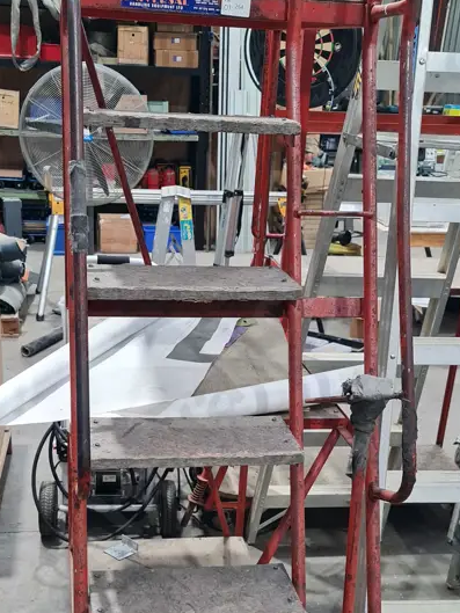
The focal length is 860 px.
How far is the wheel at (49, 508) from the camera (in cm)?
313.8
